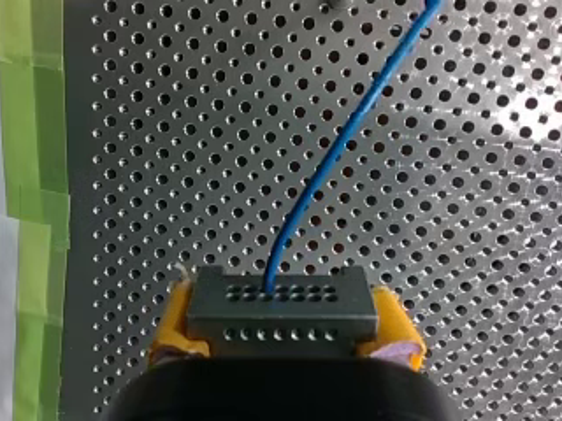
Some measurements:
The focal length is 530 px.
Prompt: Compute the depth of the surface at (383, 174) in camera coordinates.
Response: About 39.3 cm

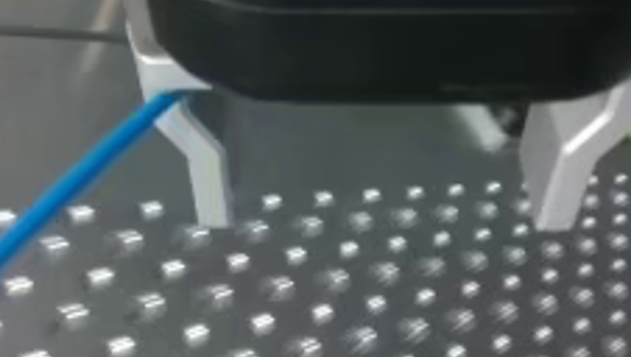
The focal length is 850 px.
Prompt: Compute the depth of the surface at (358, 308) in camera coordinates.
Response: About 24.8 cm

